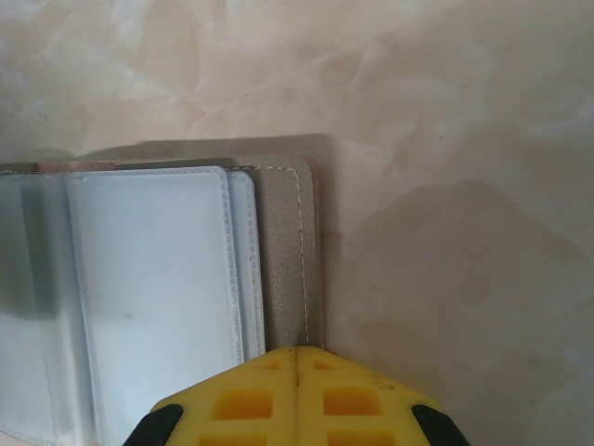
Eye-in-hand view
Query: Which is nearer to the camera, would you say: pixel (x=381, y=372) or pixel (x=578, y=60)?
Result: Pixel (x=578, y=60).
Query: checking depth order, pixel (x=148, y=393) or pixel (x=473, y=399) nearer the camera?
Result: Pixel (x=473, y=399).
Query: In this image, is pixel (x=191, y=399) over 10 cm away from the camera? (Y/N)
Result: N.
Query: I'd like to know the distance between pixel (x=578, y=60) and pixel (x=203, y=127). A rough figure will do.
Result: 8 cm.
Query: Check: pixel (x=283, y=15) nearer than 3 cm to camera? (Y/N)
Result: N.
